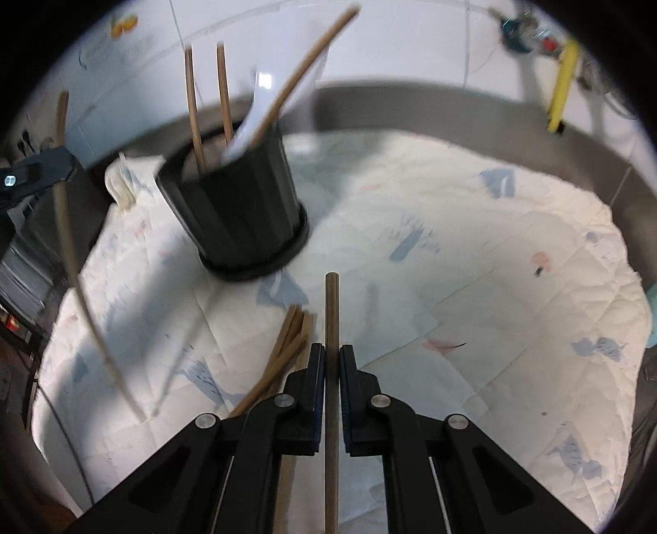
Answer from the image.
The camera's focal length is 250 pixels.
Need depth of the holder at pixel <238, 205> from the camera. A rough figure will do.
0.16m.
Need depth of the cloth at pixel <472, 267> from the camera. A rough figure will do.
0.19m.
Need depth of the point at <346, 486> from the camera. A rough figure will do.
0.12m.
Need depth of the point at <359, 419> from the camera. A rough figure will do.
0.07m.
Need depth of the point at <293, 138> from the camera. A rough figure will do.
0.26m.
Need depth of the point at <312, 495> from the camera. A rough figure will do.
0.12m.
